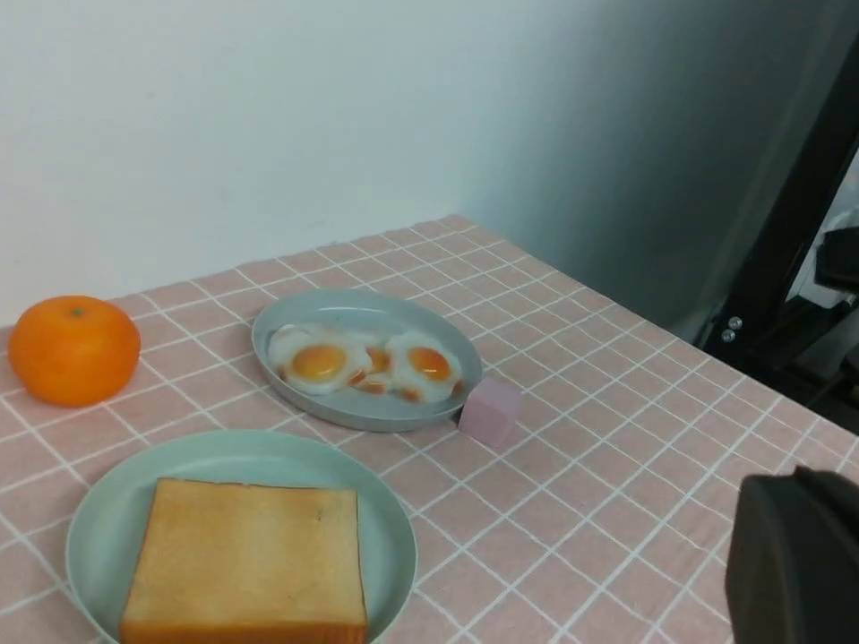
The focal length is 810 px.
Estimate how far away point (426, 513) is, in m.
0.561
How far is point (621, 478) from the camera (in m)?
0.672
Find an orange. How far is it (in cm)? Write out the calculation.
Pixel: (75, 340)
Opposite edges: (74, 296), (74, 406)
Span in pixels = 406 - 296 = 110 px
Real span ≈ 7.1 cm
Depth = focal length * real span / span in pixels = 810 * 7.1 / 110 = 52.3 cm
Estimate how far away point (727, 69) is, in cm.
130.1
